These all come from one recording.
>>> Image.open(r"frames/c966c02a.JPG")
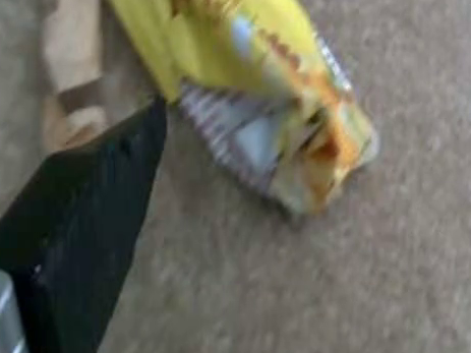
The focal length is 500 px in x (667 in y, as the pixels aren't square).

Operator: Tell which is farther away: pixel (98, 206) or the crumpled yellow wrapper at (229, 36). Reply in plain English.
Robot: Comparing the crumpled yellow wrapper at (229, 36) and pixel (98, 206), the more distant object is the crumpled yellow wrapper at (229, 36).
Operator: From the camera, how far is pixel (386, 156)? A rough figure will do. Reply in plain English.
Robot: The camera depth at pixel (386, 156) is 196 millimeters.
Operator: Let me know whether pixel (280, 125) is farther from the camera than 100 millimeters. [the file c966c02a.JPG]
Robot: Yep.
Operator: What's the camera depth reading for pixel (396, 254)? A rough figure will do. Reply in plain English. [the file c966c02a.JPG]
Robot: The distance from the camera to pixel (396, 254) is 173 millimeters.
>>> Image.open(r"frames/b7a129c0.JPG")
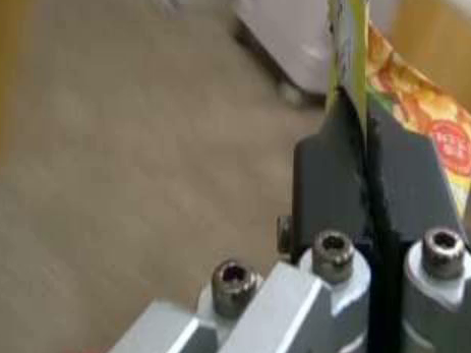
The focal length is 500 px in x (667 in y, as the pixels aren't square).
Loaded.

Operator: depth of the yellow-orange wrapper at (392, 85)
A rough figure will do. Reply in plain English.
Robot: The yellow-orange wrapper at (392, 85) appears at a camera distance of 149 millimeters.
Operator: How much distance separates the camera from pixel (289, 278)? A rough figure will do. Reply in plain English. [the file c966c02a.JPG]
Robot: The range from the camera to pixel (289, 278) is 152 millimeters.
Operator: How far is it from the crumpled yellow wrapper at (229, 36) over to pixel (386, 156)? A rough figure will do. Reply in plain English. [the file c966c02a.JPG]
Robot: As the crow flies, the crumpled yellow wrapper at (229, 36) to pixel (386, 156) is 85 millimeters.
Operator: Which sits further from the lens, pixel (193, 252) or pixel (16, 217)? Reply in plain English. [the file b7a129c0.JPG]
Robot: When pixel (16, 217) and pixel (193, 252) are compared by camera distance, the farther is pixel (193, 252).
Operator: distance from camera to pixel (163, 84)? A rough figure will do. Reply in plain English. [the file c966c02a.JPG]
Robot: From where the picture was taken, pixel (163, 84) is about 161 millimeters away.
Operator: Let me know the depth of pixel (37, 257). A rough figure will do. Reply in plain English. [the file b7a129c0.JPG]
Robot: Measured from the camera, pixel (37, 257) is 633 millimeters away.
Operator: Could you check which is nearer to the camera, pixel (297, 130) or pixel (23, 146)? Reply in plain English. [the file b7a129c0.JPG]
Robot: Out of pixel (297, 130) and pixel (23, 146), closest to the camera is pixel (23, 146).
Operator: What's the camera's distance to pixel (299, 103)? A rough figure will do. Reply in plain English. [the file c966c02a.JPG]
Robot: Measured from the camera, pixel (299, 103) is 140 millimeters away.
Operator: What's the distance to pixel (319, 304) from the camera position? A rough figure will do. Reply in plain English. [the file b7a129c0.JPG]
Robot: Along the camera's viewing axis, pixel (319, 304) is 80 millimeters out.
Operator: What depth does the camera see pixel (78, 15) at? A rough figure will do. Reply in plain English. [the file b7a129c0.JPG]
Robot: The camera sees pixel (78, 15) at a depth of 1064 millimeters.
